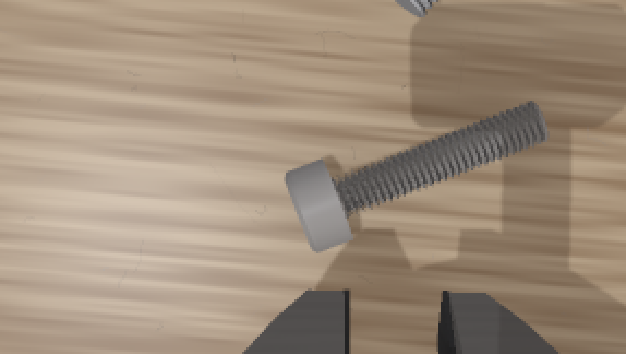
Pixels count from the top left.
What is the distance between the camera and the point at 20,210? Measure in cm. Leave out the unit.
21.5
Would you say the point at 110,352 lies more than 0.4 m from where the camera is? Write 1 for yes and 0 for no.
0
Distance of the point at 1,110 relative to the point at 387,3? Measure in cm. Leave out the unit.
9.0
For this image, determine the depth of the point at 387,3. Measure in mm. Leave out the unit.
215
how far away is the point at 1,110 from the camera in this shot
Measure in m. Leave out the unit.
0.214
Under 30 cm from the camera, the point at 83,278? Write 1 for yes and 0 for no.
1
